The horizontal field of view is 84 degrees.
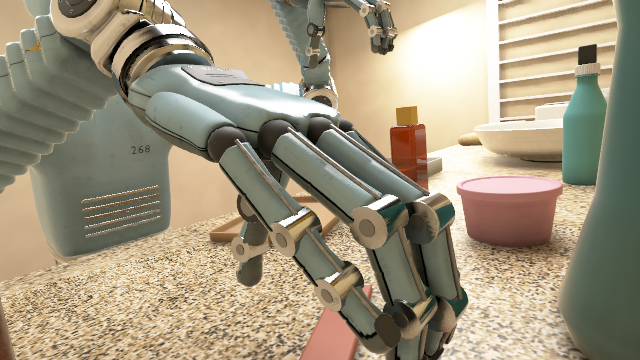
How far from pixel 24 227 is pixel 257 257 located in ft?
7.12

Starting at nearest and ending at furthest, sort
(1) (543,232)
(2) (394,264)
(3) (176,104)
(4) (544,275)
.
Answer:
(2) (394,264) < (3) (176,104) < (4) (544,275) < (1) (543,232)

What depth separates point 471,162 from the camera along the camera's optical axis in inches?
38.77

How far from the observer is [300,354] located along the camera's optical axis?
229 mm

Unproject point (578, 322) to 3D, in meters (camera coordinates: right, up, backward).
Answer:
(0.144, -0.079, -0.197)

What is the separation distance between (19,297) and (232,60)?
2.64 m

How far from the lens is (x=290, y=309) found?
0.939ft

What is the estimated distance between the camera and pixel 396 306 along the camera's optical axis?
0.13m

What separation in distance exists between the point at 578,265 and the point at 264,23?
3.16 m

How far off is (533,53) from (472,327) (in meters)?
2.89

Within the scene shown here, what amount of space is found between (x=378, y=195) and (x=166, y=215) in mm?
788

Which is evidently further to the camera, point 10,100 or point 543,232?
point 543,232

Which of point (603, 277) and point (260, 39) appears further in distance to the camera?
point (260, 39)

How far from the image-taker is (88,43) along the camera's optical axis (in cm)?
24.0

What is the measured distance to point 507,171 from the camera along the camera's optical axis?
2.616 ft

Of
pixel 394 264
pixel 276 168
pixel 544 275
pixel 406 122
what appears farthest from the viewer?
pixel 406 122

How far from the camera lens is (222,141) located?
144 millimetres

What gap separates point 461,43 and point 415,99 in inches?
22.48

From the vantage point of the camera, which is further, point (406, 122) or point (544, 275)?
point (406, 122)

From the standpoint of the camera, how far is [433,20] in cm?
294.2

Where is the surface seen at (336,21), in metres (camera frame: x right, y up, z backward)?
(0.165, 1.587, -3.546)

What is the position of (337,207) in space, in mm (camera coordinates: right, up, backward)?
(7, -10, -135)

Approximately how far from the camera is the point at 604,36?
2.28m
